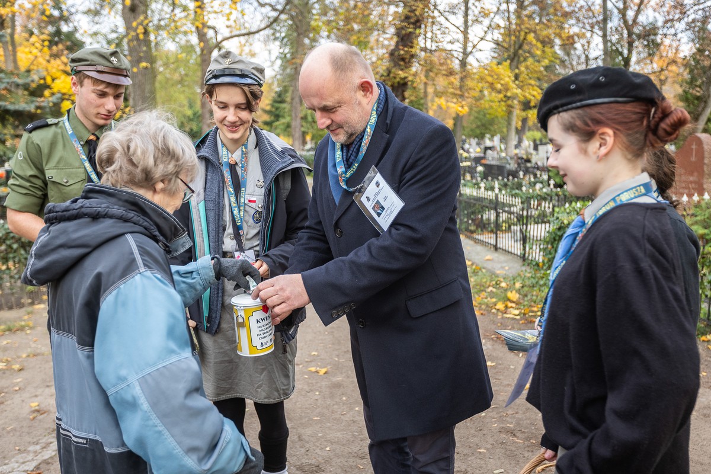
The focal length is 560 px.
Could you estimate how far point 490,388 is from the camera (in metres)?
2.39

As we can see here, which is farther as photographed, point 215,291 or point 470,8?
point 470,8

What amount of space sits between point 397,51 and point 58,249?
12209mm

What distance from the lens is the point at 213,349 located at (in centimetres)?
283

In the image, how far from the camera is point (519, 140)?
153 ft

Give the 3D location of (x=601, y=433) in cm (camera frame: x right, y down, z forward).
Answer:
(58, 46, 133)

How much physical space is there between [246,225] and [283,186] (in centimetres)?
27

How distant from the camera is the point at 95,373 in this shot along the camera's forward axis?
156cm

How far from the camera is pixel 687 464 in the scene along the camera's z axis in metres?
1.55

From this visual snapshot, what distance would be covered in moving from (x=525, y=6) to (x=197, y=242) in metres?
18.1

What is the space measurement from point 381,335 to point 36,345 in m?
5.01

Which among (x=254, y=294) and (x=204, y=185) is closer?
(x=254, y=294)

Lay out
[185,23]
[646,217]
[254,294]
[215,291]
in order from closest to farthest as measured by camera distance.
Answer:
[646,217], [254,294], [215,291], [185,23]

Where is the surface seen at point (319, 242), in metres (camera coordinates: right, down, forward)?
(-0.17, 0.02, 2.66)

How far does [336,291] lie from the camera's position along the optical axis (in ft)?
7.07

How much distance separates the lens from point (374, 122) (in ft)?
7.45

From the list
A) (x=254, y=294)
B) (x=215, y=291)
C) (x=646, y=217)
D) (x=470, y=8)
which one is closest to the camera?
(x=646, y=217)

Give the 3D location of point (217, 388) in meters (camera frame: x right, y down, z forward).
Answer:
(-0.70, 0.77, 2.85)

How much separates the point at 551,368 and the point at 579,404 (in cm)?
11

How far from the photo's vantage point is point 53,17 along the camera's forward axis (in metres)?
14.5

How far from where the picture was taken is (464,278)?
2326mm

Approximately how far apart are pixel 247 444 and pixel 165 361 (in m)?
0.45

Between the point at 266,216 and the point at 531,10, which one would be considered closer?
the point at 266,216
